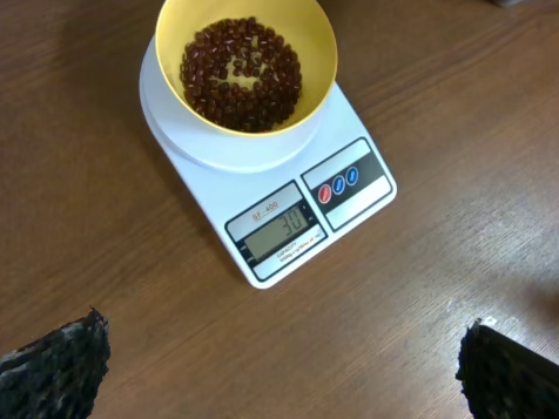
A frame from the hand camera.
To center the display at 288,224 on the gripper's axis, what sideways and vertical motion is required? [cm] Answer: Left by 0.2 cm, then down by 7.6 cm
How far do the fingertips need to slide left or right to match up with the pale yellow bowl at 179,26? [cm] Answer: Left by 7.6 cm
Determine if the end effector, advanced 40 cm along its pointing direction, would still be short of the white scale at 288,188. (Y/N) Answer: N
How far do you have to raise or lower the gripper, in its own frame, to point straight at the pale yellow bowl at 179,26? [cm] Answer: Up by 7.0 cm
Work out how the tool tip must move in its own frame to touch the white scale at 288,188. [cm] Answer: Left by 0.2 cm, then down by 4.9 cm, then forward by 21.3 cm
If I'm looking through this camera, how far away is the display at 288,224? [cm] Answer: 31.0 cm
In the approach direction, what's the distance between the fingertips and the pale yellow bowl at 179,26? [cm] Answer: 21.6 cm
